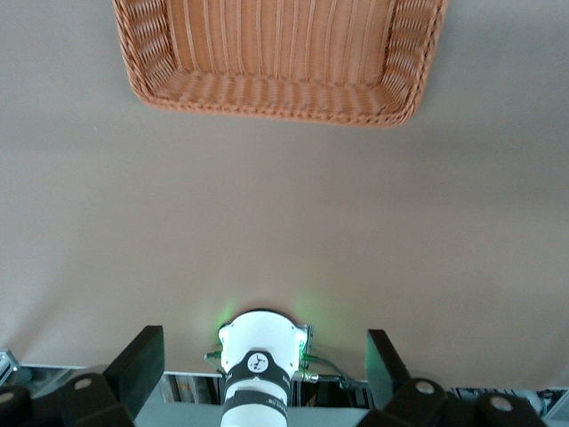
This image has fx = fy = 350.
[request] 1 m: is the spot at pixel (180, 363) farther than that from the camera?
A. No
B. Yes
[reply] A. No
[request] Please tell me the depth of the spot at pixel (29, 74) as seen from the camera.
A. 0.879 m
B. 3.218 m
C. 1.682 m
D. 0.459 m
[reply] D. 0.459 m
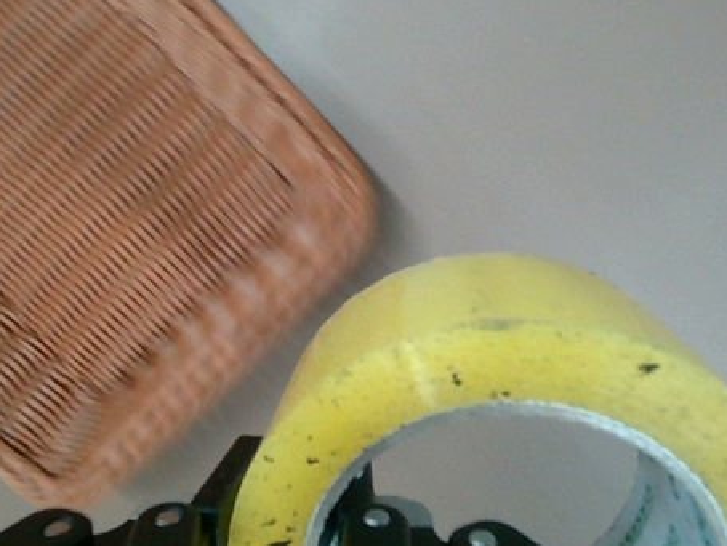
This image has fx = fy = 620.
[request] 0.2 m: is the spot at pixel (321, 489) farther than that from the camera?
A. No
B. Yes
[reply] A. No
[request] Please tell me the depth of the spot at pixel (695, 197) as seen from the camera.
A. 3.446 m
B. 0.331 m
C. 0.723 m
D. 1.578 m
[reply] B. 0.331 m
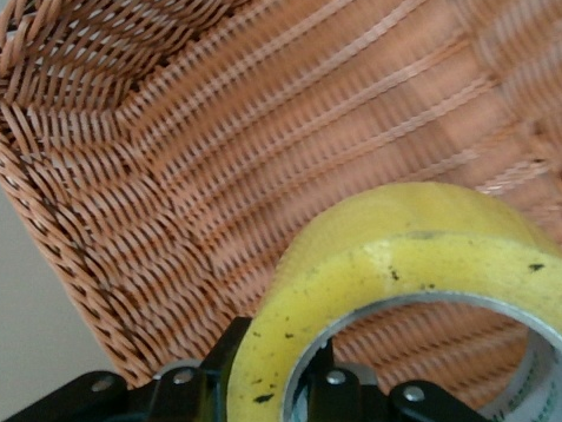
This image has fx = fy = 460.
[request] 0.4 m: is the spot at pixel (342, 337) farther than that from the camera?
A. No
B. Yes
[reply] A. No
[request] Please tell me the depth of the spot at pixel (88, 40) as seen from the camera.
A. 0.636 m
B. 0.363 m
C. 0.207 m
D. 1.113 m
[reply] C. 0.207 m
